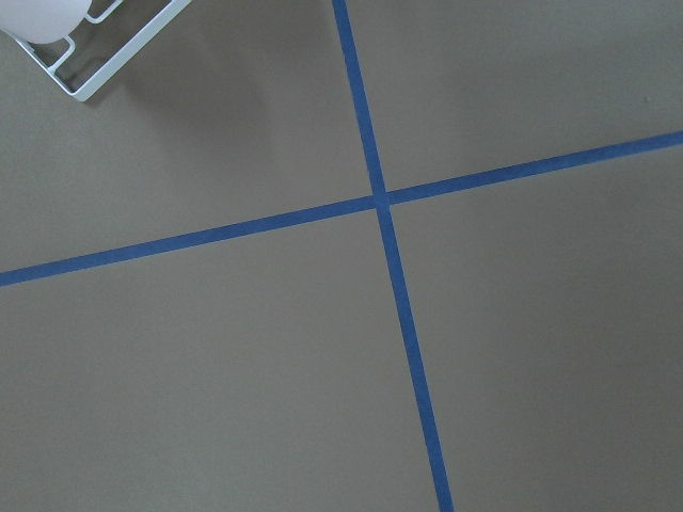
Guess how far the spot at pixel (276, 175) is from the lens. 14.4 inches
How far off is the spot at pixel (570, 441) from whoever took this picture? 13.8 inches
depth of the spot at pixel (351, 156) 14.3 inches
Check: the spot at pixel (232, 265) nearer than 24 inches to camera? yes
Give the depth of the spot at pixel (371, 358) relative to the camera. 14.1 inches
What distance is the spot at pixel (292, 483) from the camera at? 14.0 inches
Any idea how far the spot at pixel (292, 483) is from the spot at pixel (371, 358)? 4.2 inches
